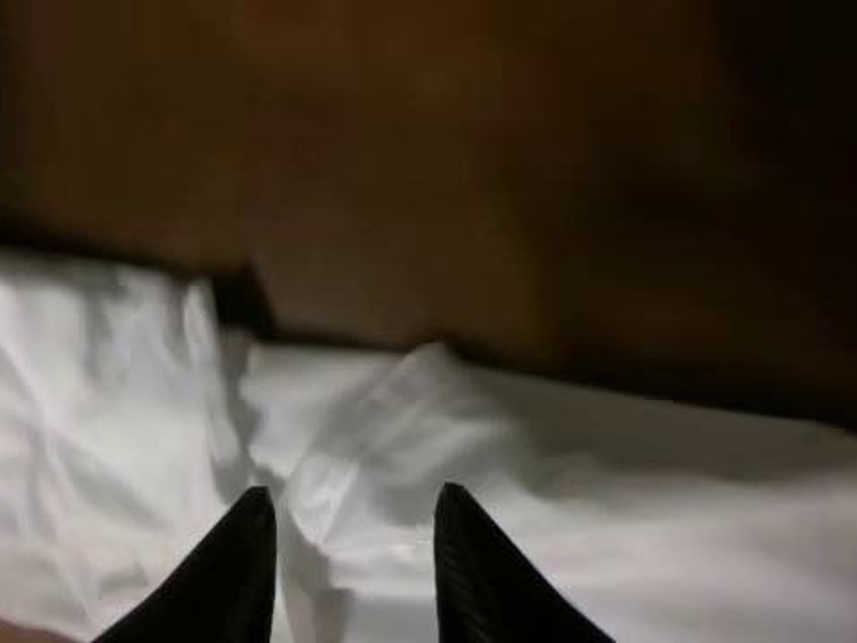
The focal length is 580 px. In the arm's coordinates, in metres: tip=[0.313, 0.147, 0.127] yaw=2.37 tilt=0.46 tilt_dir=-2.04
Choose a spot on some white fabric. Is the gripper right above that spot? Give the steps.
White fabric: at (27, 445)
Going straight down, the gripper lands at: (403, 416)
Offset right in the image ≈ -0.151 m
Offset up in the image ≈ -0.016 m
Image right, in the arm's axes = (cos(yaw), sin(yaw)) = (cos(2.37), sin(2.37)) = (-0.717, 0.697)
Image up, in the arm's axes = (-sin(yaw), cos(yaw)) = (-0.697, -0.717)
Move = offset right × image right + offset up × image up = -0.151 × (-0.717, 0.697) + (-0.016) × (-0.697, -0.717) = (0.119, -0.094) m
Target = tip + move = (0.313, 0.147) + (0.119, -0.094) = (0.432, 0.053) m
Length of the move = √(0.119² + (-0.094)²) = 0.152 m
Lined up (within 0.02 m)? 0.152 ≥ 0.02, so no
